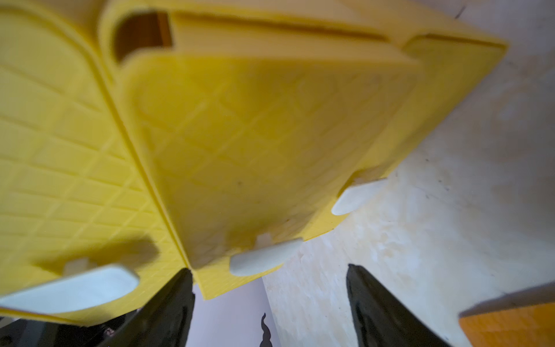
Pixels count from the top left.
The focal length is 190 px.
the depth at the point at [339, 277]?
234 millimeters
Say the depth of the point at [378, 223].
170 millimeters
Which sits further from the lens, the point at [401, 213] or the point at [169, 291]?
The point at [401, 213]
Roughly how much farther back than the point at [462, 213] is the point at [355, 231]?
83 millimeters
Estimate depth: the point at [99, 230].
69 millimeters
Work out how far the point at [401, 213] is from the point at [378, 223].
25 millimeters
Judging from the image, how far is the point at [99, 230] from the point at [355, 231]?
199 millimeters
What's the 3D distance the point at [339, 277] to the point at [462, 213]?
157 millimeters
